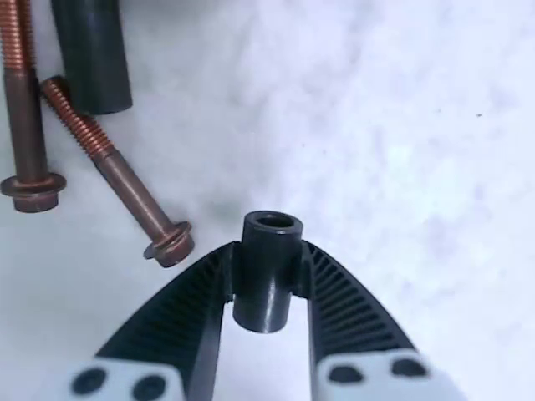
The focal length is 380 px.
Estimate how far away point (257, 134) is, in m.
0.130
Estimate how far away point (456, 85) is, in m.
0.122
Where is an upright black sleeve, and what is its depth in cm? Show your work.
Location: (269, 267)
Opposite edges: (257, 331), (274, 211)
Apparent span = sqrt((274 - 257)**2 + (331 - 211)**2) = 121 px
Actual span ~ 3.9 cm
Distance = focal length * actual span / apparent span = 380 * 3.9 / 121 = 12.2 cm
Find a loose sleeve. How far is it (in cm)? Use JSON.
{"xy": [90, 54], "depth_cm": 10.5}
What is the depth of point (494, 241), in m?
0.148
